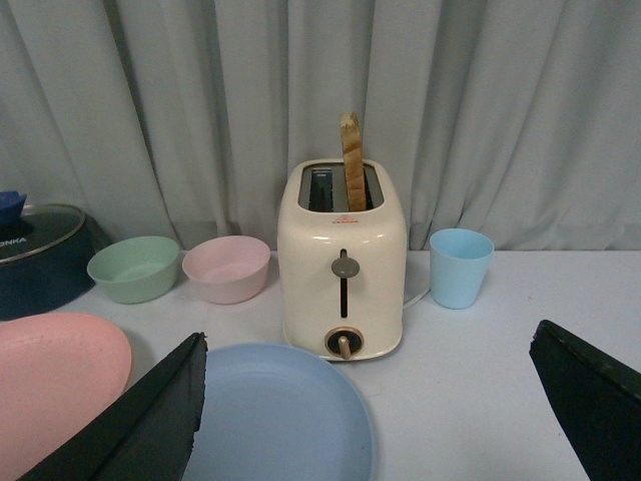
Prompt: To centre the blue cup in a zoomed-in view, which direction should the image itself be dragged, right or left?
(A) right (B) left
Response: B

Prompt: Which way would a fan aimed from the blue cup at the cream toaster push the air, left or right as seen by the camera?
(A) right (B) left
Response: B

